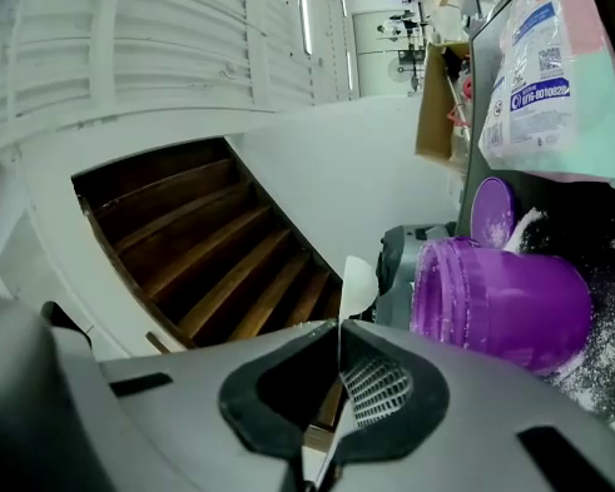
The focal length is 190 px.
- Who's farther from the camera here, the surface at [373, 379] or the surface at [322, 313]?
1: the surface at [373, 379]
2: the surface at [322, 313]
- 2
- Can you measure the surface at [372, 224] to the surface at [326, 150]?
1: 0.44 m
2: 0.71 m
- 2
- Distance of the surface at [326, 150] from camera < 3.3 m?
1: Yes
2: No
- 1
